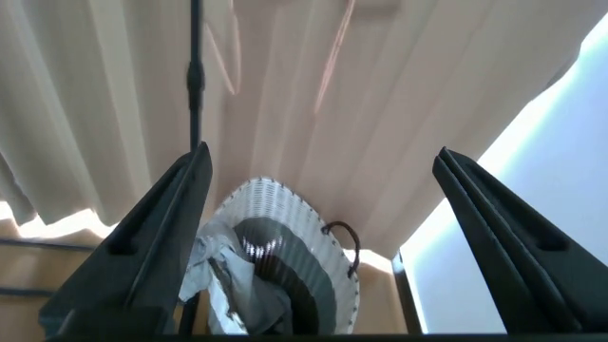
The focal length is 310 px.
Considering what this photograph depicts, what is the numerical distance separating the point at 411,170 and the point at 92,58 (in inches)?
36.82

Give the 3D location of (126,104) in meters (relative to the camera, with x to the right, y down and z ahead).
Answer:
(-0.447, -0.171, 0.777)

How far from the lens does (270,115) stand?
84.3 centimetres

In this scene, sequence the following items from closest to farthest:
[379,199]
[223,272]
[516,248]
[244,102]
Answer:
[516,248], [223,272], [244,102], [379,199]

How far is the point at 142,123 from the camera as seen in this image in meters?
0.82

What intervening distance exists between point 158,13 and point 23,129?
480 millimetres

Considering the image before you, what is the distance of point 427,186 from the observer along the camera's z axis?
102.0 cm

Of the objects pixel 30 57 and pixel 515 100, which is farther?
pixel 515 100

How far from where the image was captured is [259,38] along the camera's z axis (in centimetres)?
68.8

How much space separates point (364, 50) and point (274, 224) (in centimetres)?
53.6

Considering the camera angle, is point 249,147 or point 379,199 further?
point 379,199

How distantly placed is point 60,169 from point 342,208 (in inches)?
36.26

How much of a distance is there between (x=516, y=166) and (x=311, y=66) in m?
0.62

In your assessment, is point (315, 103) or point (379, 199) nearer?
point (315, 103)

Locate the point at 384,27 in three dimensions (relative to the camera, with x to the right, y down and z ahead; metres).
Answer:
(0.184, -0.326, 0.688)

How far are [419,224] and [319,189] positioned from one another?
0.40 metres

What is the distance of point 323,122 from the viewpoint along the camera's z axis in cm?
88.4

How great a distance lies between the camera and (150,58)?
2.273 ft

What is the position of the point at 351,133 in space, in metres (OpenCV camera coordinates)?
(0.145, -0.115, 0.918)

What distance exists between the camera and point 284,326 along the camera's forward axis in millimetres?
995

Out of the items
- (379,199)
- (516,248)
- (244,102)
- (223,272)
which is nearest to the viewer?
(516,248)

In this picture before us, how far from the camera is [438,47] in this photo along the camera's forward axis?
71.1 cm

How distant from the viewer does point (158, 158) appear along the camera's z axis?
914mm
